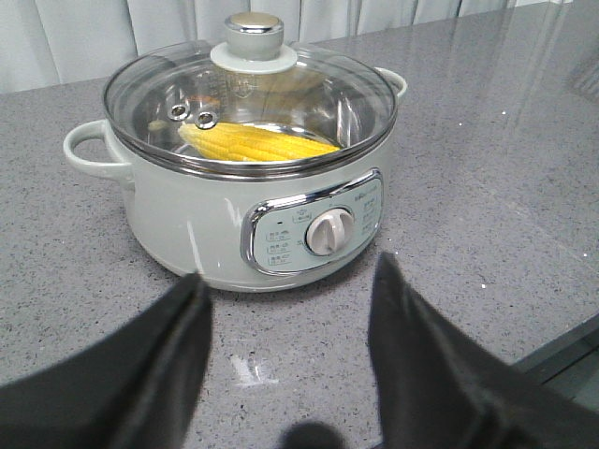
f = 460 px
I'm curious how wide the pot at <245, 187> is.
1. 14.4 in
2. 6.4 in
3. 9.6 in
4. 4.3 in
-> 3.
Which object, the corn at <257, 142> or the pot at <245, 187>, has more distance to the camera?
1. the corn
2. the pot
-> 1.
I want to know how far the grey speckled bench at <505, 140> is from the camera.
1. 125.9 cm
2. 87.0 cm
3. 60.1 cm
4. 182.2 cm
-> 3.
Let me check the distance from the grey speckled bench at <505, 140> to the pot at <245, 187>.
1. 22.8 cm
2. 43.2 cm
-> 2.
